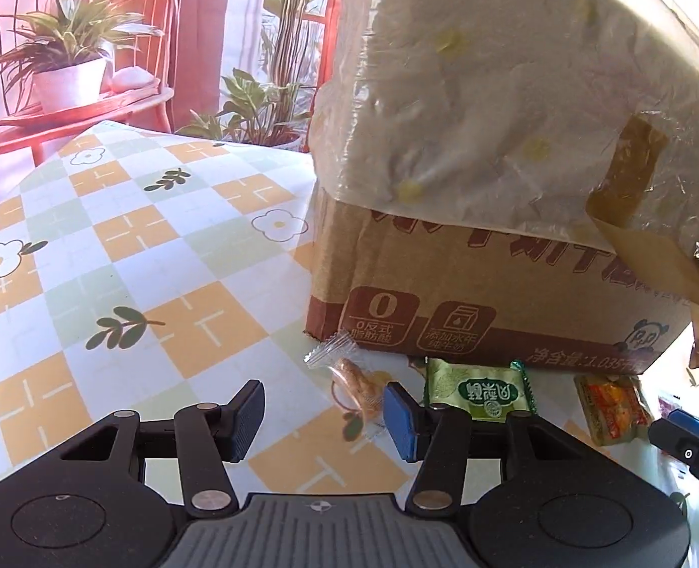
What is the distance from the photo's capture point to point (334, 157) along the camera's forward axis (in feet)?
0.461

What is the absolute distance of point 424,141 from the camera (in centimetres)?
12.6

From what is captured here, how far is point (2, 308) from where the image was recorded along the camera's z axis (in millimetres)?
169

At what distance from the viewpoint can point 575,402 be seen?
0.218 m

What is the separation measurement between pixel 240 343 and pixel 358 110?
5.46 inches

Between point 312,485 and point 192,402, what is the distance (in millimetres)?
72

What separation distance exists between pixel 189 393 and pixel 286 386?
51 mm

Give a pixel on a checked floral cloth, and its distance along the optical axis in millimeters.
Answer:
(126, 242), 238 millimeters

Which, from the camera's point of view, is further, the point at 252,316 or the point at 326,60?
the point at 326,60

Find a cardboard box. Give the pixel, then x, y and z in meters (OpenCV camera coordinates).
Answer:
(490, 293), at (0.070, 0.004, 0.178)

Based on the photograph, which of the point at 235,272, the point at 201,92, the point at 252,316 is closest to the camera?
the point at 252,316

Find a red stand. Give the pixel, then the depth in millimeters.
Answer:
(119, 111), 562 millimeters

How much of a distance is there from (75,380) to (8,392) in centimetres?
4.7

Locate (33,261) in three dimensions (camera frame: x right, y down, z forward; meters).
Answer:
(-0.230, -0.020, 0.204)

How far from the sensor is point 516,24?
93 mm

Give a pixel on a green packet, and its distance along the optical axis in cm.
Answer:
(479, 388), 19.3 cm

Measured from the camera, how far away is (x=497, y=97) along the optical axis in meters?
0.112

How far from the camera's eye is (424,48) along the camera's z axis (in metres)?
0.103

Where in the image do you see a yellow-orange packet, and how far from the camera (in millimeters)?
[613,408], 214 millimeters

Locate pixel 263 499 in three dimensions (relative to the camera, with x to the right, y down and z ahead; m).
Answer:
(-0.015, 0.038, 0.057)

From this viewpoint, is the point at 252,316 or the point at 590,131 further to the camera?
the point at 252,316

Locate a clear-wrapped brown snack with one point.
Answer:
(354, 388)

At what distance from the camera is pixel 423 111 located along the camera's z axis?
119 mm
